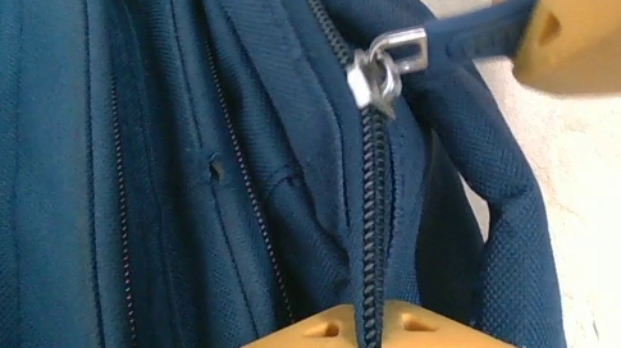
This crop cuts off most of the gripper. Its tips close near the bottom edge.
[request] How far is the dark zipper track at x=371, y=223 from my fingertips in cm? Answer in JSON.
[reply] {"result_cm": 2.4}
